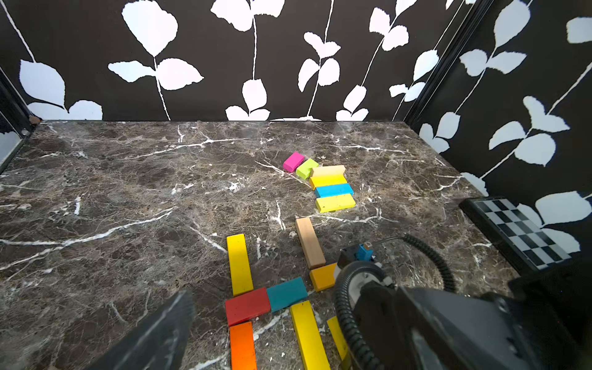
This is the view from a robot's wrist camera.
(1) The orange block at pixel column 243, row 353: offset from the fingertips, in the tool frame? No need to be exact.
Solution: It's 6 centimetres left, 21 centimetres down and 8 centimetres forward.
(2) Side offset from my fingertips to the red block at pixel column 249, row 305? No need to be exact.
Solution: 6 centimetres left, approximately.
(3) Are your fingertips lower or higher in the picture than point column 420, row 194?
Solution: The fingertips are lower in the picture.
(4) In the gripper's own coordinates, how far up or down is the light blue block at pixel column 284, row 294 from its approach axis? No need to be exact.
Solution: Shift 20 centimetres down.
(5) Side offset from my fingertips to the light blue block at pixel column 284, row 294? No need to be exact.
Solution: 1 centimetre left, approximately.
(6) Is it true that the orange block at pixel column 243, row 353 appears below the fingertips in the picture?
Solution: Yes.
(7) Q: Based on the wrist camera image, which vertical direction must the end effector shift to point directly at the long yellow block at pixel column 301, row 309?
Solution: Go down.
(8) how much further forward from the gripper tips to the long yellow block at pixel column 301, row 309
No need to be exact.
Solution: That'd be 13 centimetres.
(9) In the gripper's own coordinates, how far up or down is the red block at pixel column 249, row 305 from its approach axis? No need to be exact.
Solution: The up/down offset of the red block at pixel column 249, row 305 from the tool axis, in the gripper's frame, is 19 centimetres down.
